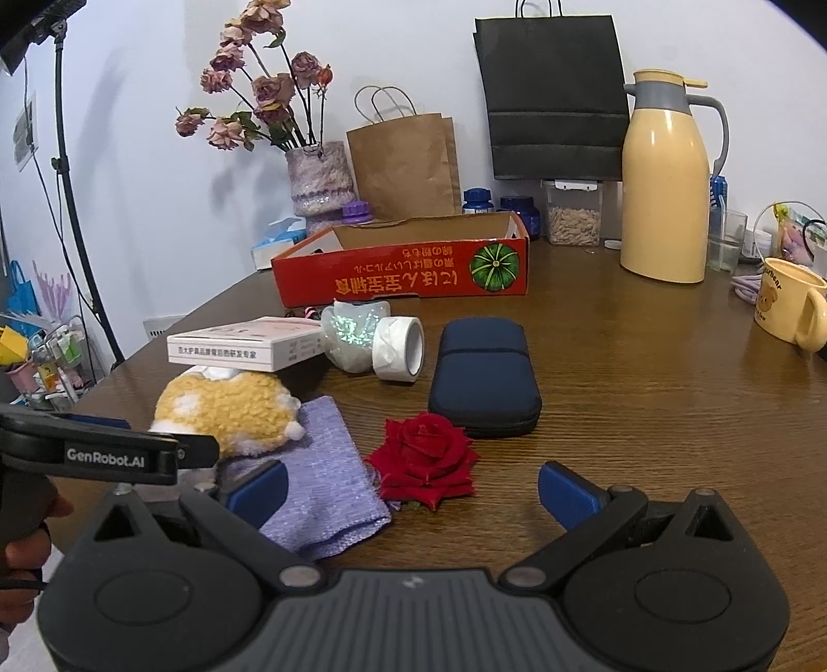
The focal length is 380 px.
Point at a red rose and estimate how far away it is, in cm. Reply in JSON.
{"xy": [423, 460], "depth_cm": 19.5}
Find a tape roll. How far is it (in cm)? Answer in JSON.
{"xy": [397, 339], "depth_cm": 28.3}
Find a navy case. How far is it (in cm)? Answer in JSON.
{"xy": [484, 388], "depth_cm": 24.9}
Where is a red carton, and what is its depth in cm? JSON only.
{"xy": [463, 255], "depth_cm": 43.4}
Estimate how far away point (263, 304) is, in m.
0.56
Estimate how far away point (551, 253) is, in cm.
61.0
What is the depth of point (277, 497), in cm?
12.2
